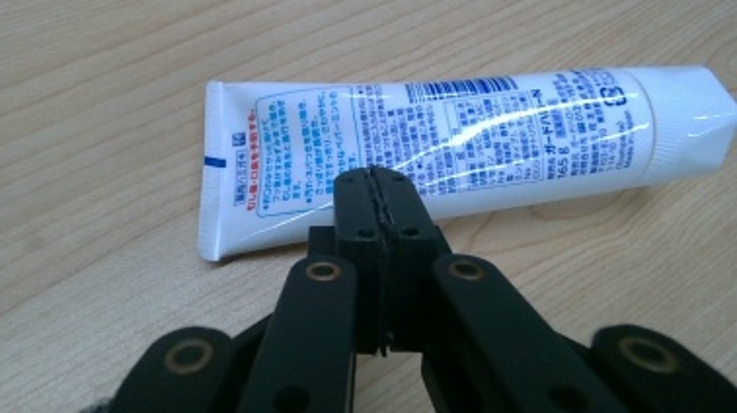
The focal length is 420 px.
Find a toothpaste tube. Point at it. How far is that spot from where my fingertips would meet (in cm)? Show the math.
Where the fingertips would meet: pixel (359, 207), depth ≈ 11.4 cm
Toothpaste tube: pixel (455, 154), depth ≈ 12.5 cm
Ahead = object depth - fingertip depth = 12.5 - 11.4 = 1.1 cm
Right of the fingertips ≈ 2.9 cm
Down from the fingertips ≈ -1.5 cm
Straight-line distance = √(ahead² + right² + down²) = √(1.1² + 2.9² + (-1.5)²) = 3.4 cm
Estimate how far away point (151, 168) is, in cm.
14.0
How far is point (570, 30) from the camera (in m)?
0.179
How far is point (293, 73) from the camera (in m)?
0.159
